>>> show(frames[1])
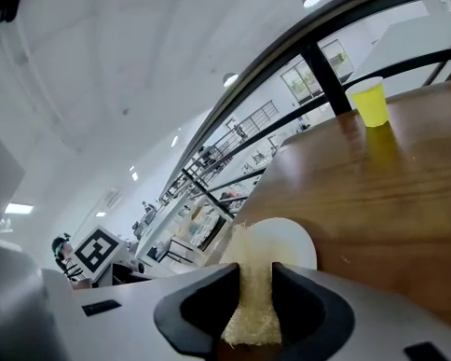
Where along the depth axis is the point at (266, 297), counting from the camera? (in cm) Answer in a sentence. Its depth is about 8.3 centimeters.
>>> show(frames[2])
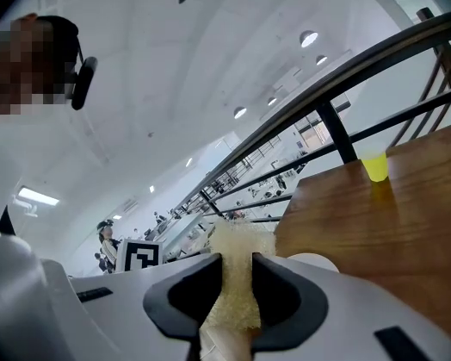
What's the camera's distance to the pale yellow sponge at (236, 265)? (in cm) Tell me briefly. Looks like 9.8 centimeters.
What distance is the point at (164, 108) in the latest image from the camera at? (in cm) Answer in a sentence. The depth is 324.4 centimeters.
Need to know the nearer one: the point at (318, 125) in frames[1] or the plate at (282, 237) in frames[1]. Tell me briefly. Looks like the plate at (282, 237) in frames[1].
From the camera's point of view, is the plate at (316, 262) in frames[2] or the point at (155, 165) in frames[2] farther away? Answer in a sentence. That would be the point at (155, 165) in frames[2].
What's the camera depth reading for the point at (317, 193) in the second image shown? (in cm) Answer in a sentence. The point at (317, 193) in the second image shown sits about 34.5 centimeters away.
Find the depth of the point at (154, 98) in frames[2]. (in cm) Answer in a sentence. I'd estimate 276.0 centimeters.
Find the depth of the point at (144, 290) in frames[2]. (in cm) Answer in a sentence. It's about 4.7 centimeters away.
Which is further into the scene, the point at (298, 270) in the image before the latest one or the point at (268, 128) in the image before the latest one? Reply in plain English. The point at (268, 128) in the image before the latest one, by depth.
